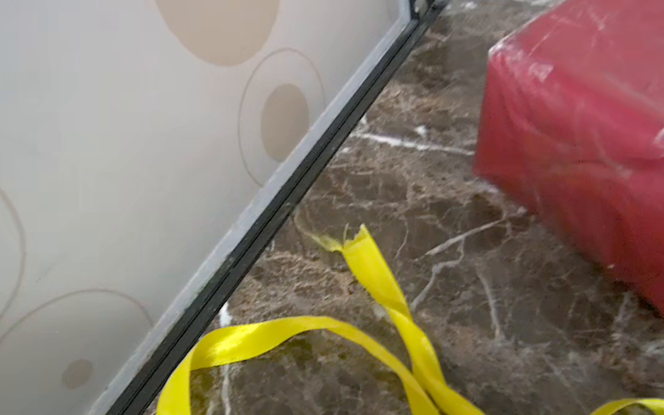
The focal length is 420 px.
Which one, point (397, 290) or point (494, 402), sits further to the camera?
point (397, 290)

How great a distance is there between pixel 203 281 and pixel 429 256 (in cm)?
17.6

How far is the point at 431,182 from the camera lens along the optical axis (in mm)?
259

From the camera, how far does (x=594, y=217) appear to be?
17.3 centimetres

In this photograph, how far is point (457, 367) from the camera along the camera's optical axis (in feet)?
0.605

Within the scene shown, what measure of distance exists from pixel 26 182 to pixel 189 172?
9.3 centimetres

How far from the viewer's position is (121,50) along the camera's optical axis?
0.792 ft

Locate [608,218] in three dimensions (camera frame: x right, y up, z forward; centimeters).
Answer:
(11.2, -0.5, 16.5)

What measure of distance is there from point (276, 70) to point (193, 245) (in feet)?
0.450

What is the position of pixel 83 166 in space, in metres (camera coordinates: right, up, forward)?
(-0.131, 0.018, 0.237)

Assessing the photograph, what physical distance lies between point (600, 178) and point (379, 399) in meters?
0.127

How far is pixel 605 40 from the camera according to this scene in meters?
0.178

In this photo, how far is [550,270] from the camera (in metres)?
0.203

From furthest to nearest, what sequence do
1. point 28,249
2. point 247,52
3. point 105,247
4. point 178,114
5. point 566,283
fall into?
point 247,52 → point 178,114 → point 105,247 → point 28,249 → point 566,283

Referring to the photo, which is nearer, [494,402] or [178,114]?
[494,402]

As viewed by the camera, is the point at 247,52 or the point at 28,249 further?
the point at 247,52

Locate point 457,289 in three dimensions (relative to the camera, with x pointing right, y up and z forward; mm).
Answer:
(64, -40, 210)

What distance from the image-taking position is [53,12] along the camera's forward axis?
21.3cm

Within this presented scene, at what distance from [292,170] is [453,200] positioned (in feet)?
0.531

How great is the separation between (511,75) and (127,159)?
20.9 centimetres

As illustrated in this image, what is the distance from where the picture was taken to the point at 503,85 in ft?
0.636

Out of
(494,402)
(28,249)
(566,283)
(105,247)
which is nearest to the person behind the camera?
(494,402)

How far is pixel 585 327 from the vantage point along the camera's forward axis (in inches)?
7.11
